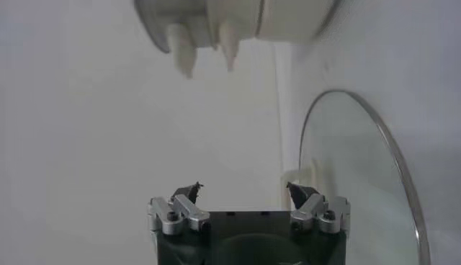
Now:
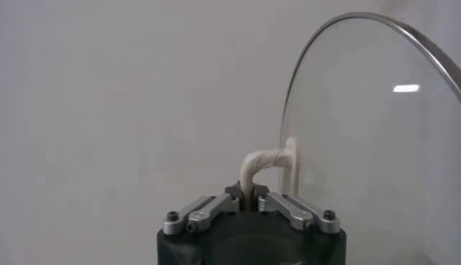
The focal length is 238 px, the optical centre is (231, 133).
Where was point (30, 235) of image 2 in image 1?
out of view
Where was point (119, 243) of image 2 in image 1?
out of view
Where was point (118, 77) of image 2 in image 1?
out of view
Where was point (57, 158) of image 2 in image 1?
out of view
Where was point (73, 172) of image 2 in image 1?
out of view
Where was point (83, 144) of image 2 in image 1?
out of view
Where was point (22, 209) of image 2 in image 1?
out of view
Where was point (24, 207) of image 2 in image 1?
out of view
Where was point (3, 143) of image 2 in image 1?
out of view
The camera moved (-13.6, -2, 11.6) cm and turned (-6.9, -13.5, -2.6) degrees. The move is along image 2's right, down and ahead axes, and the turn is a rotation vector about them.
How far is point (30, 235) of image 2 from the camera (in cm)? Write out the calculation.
Match in image 1: out of view, so can't triangulate
Depth ≈ 53.4 cm
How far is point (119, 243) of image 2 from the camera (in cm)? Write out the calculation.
Match in image 1: out of view, so can't triangulate
Depth ≈ 52.7 cm
